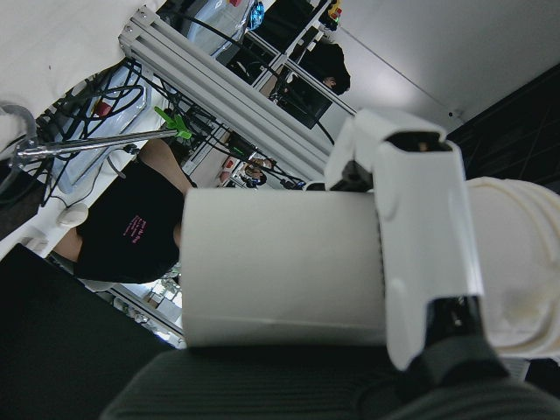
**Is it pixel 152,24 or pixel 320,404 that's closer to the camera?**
Pretty sure it's pixel 320,404.

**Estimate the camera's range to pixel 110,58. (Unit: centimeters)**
54.1 cm.

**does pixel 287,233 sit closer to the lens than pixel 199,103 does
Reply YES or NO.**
YES

